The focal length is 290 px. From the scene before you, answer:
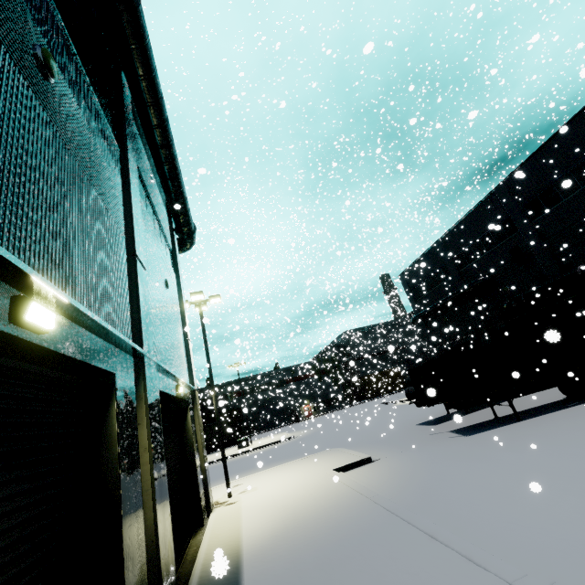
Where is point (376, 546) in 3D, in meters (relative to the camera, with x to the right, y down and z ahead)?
(1.73, 5.25, 6.05)

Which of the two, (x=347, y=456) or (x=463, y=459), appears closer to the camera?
(x=463, y=459)

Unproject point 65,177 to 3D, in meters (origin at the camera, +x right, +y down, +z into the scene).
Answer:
(-3.54, -1.79, 4.56)

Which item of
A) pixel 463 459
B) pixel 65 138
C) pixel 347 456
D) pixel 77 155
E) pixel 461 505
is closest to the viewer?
pixel 65 138

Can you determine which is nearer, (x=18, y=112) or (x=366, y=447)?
(x=18, y=112)

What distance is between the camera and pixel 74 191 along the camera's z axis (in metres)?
4.80

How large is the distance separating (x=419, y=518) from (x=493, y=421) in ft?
36.6

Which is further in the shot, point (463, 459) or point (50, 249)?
point (463, 459)

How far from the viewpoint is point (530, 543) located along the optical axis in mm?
5277

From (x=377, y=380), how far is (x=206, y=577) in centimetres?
6405

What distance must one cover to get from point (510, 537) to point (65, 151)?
34.6 feet

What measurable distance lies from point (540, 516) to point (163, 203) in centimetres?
1831

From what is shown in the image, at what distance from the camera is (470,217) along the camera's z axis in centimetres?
2689

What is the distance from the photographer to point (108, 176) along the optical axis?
681 cm

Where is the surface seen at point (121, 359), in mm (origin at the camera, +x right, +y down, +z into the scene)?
(-3232, 1267, 5516)

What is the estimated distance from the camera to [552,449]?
365 inches

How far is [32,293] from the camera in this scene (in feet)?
10.2

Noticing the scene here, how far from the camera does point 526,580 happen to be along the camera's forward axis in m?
4.09

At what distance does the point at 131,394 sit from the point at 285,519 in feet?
21.5

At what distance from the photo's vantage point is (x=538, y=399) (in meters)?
17.0

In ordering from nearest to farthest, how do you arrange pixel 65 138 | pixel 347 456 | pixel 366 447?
1. pixel 65 138
2. pixel 347 456
3. pixel 366 447

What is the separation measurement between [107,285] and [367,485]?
34.6 feet

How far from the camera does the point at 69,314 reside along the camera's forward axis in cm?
375
